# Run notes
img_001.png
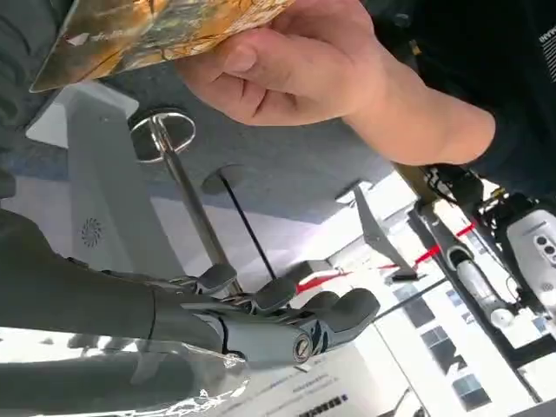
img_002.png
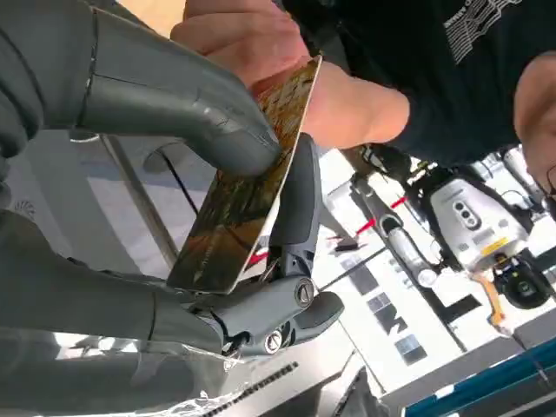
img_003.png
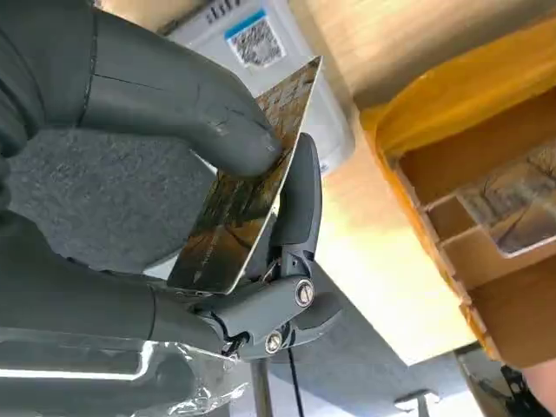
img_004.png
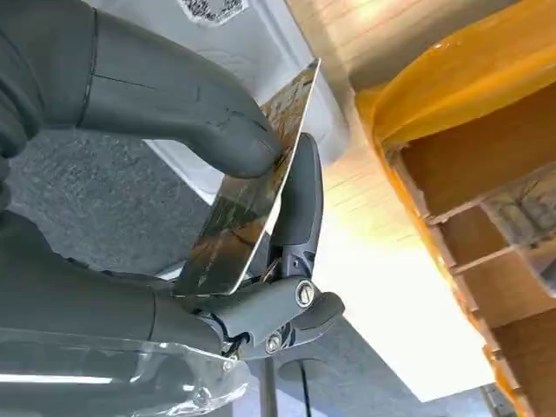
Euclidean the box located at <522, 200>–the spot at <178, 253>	1.30 m
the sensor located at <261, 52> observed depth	0.16 m
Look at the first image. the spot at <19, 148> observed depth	1.31 m
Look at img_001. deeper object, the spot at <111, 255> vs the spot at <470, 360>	the spot at <470, 360>
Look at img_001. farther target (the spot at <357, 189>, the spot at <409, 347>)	the spot at <409, 347>
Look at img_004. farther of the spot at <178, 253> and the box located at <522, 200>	the spot at <178, 253>
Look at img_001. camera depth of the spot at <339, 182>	3.18 m
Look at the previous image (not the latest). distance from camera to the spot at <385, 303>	0.44 m
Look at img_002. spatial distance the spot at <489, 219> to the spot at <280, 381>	3.83 m
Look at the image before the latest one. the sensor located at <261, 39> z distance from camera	0.18 m
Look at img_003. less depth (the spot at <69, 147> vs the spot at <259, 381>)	the spot at <69, 147>
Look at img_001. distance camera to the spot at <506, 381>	4.46 m
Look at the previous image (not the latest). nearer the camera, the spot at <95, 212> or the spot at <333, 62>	the spot at <333, 62>
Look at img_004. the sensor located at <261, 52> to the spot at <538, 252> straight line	0.13 m
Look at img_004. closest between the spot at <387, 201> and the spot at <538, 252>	the spot at <538, 252>
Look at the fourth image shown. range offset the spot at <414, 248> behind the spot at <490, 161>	0.14 m
